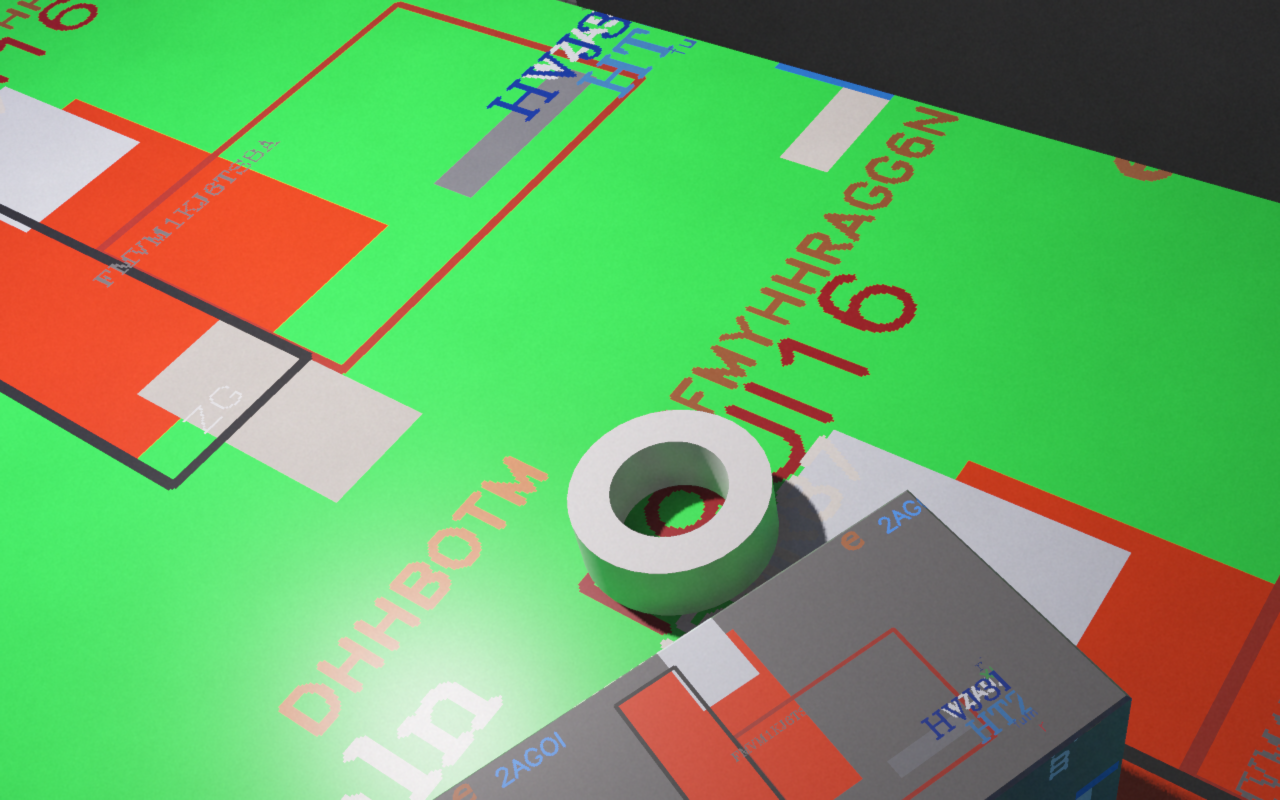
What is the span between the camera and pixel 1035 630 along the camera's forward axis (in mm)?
288

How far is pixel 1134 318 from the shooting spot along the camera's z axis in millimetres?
430

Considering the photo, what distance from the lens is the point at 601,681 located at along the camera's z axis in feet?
1.24

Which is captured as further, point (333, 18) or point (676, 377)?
point (333, 18)

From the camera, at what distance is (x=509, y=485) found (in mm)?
426

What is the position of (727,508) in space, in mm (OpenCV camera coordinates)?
(23, 28, 384)

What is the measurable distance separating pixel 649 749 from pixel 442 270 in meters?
0.24

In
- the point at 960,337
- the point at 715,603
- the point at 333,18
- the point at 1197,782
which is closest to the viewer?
the point at 1197,782

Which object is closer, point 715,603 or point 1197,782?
point 1197,782

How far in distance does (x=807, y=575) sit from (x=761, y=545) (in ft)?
0.26

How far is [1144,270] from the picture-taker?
0.44 metres

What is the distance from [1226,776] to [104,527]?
1.026ft

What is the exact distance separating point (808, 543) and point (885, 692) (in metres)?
0.11

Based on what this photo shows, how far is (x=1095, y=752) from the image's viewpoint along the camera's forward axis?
0.927ft

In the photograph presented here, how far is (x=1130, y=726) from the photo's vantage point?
0.35 metres

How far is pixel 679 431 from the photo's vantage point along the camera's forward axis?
0.40 m

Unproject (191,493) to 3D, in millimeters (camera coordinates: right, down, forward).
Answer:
(-134, 28, 444)

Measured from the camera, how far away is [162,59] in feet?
1.99

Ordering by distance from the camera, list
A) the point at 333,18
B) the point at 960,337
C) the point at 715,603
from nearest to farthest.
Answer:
the point at 715,603, the point at 960,337, the point at 333,18

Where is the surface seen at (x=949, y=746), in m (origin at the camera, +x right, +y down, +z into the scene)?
(0.057, 0.064, 0.275)

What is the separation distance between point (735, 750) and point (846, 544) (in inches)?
2.03

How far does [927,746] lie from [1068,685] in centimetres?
2.9
